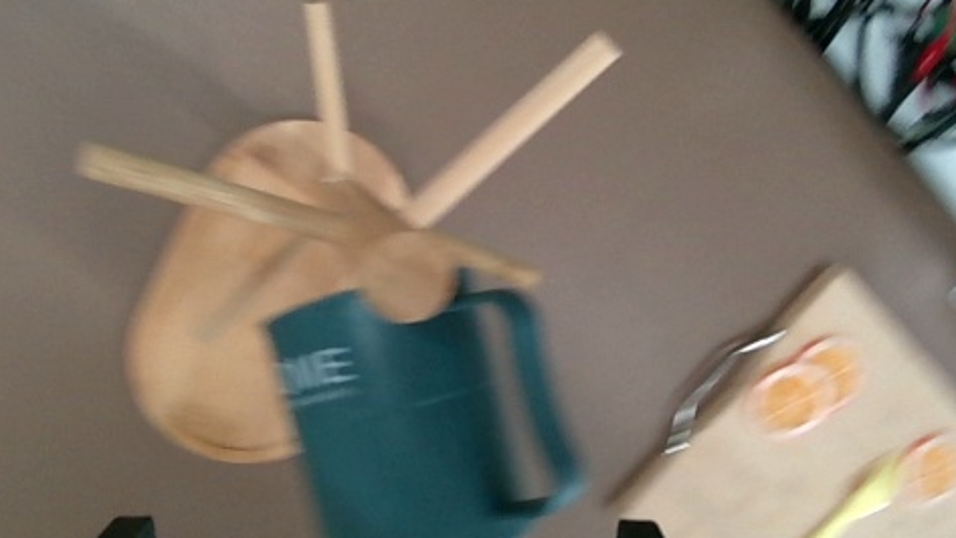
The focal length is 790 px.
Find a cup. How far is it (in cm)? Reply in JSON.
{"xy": [395, 403], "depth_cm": 25.2}
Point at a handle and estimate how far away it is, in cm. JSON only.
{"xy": [502, 300], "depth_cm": 25.8}
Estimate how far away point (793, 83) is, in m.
0.54
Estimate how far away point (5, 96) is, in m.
0.43
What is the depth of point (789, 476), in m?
0.58
